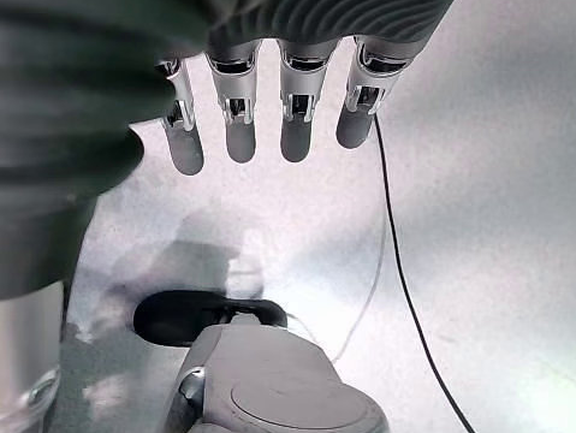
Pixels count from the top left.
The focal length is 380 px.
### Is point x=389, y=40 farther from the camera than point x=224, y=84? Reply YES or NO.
NO

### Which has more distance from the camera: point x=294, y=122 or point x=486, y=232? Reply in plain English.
Comparing point x=294, y=122 and point x=486, y=232, the more distant object is point x=486, y=232.

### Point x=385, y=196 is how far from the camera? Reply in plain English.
From the viewpoint of this photo, point x=385, y=196 is 60.6 cm away.

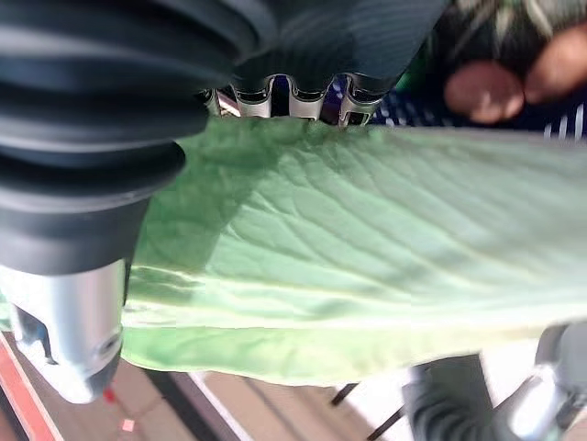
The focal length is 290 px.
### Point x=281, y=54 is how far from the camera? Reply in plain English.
From the viewpoint of this photo, point x=281, y=54 is 7.9 cm away.

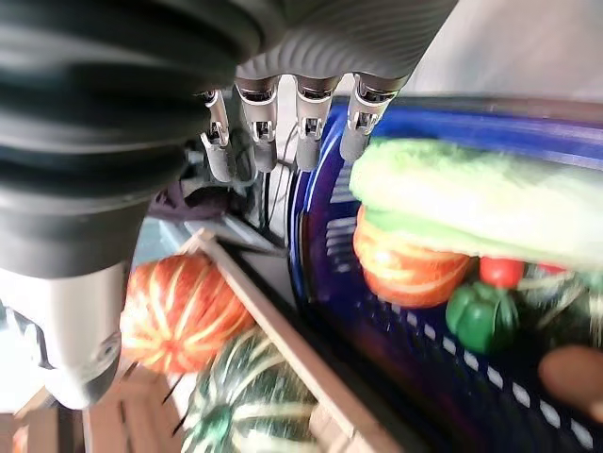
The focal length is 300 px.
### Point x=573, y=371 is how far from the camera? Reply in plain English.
From the viewpoint of this photo, point x=573, y=371 is 32.2 cm away.

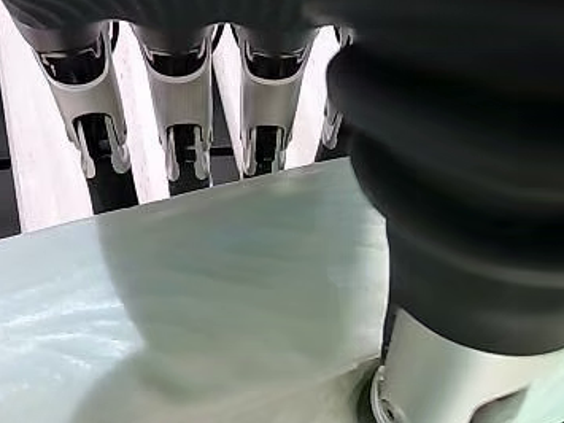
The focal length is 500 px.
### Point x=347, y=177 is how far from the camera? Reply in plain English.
From the viewpoint of this photo, point x=347, y=177 is 13.8 cm away.

